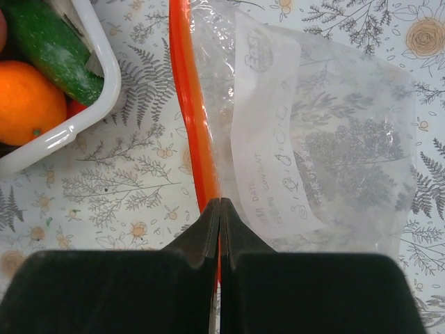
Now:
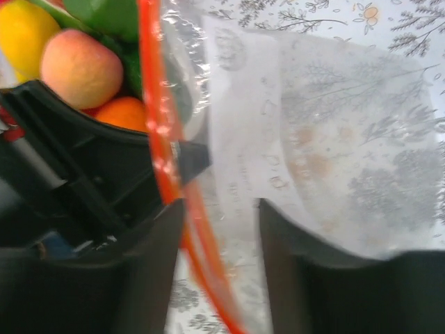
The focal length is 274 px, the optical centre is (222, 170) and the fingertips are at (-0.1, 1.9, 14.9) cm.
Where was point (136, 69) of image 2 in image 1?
[27, 25]
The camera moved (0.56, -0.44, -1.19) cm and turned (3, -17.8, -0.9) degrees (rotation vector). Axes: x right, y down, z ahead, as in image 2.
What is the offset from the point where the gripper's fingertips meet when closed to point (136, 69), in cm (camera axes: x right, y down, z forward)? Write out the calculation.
In image 1: (27, 25)
Lens distortion: small
Without the rotation = (27, 25) rotated by (-3, 17.8, 0.9) degrees = (139, 60)
Parallax in y = 60 - 69 = -9 px, too small to triangulate
Estimated depth: about 28.5 cm
Right of the camera = (x - centre x) * depth / focal length = (136 - 222) * 28.5 / 274 = -8.9 cm
Down from the camera = (y - centre y) * depth / focal length = (69 - 170) * 28.5 / 274 = -10.5 cm
From the fingertips = (right, down, depth) - fingertips = (-8.9, -10.5, 28.5) - (-0.1, 1.9, 14.9) = (-8.8, -12.4, 13.6) cm
Between the fingers? no
